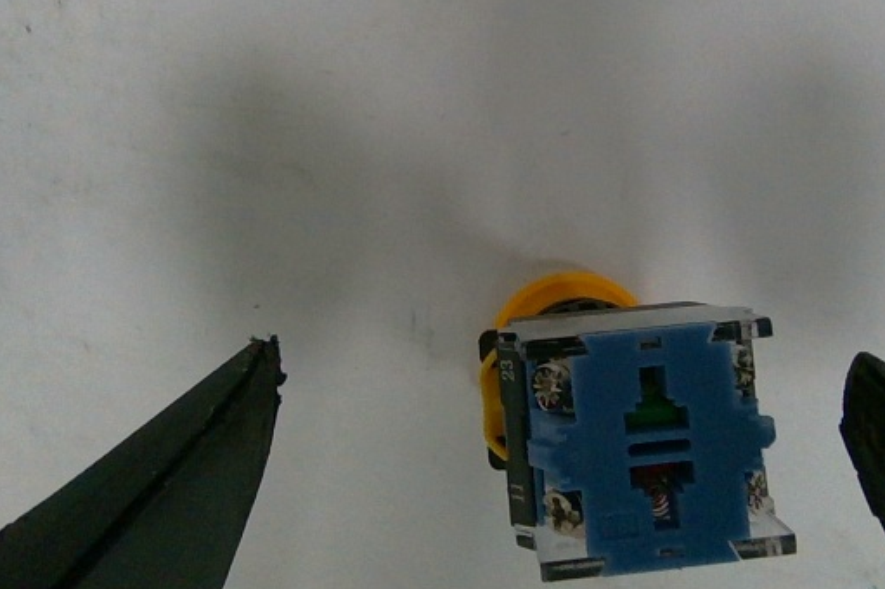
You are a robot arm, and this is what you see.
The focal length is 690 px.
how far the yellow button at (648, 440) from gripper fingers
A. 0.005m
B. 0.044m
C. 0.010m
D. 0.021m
D
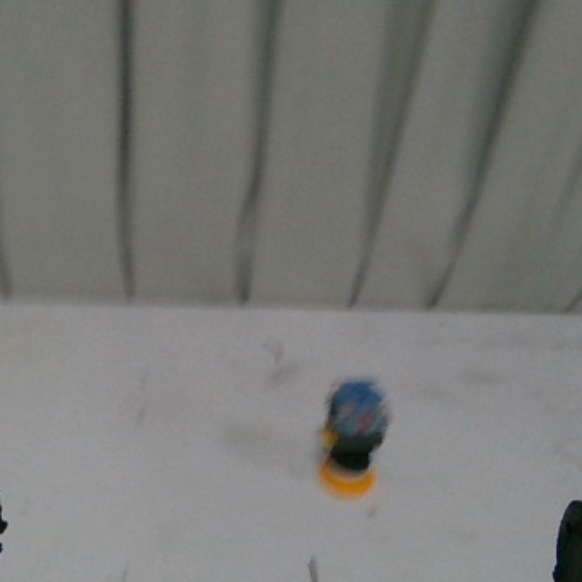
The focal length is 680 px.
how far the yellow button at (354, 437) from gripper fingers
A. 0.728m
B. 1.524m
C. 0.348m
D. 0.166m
C
